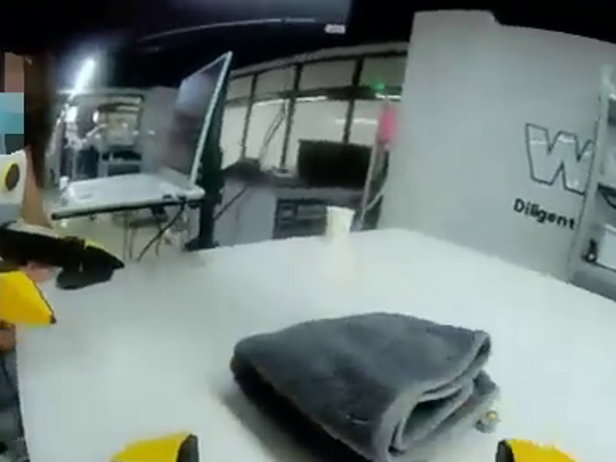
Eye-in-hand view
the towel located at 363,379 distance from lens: 18.6 cm.
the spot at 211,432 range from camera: 21.6 cm.
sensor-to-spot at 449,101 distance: 259.9 cm.
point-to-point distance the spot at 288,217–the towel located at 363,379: 223.4 cm.
